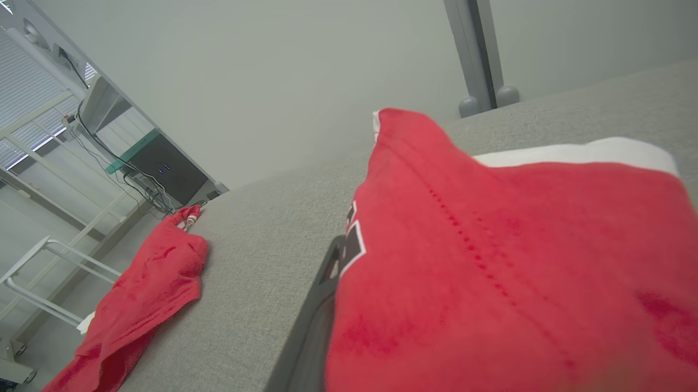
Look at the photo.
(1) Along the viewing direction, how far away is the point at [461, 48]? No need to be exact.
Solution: Depth: 19in.
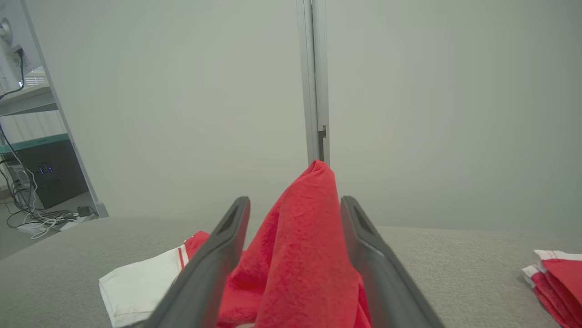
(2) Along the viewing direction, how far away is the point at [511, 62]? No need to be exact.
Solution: Depth: 19in.
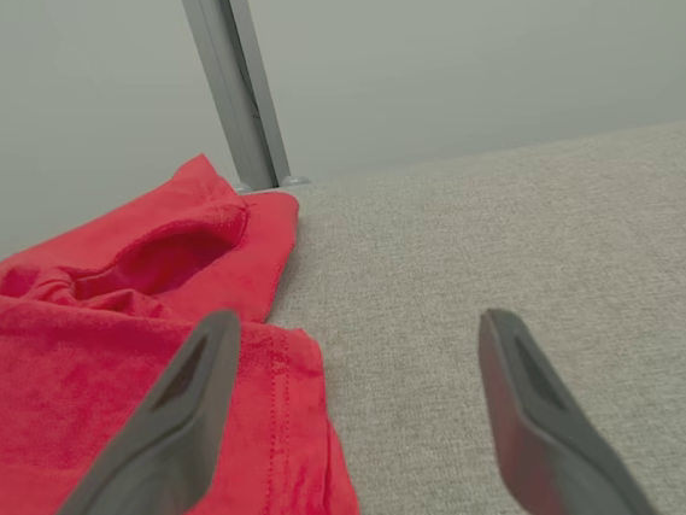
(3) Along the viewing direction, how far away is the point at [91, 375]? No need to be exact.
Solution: Depth: 7in.
